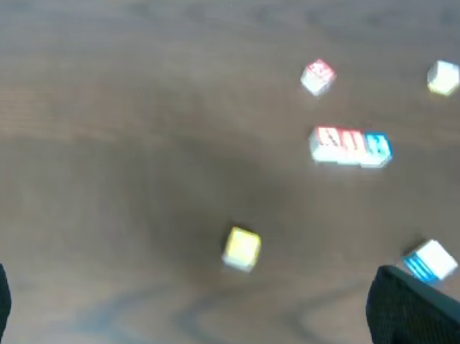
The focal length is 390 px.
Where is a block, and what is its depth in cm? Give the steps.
Location: (443, 77)
Edges: (443, 60), (443, 94)
Size in the image = 94 − 60 = 34 px
Real size ≈ 5.0 cm
Distance = focal length × real size ÷ size in the image = 390 × 5.0 ÷ 34 = 57.4 cm
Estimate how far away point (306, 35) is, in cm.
62.4
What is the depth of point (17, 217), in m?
0.445
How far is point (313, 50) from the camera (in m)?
0.610
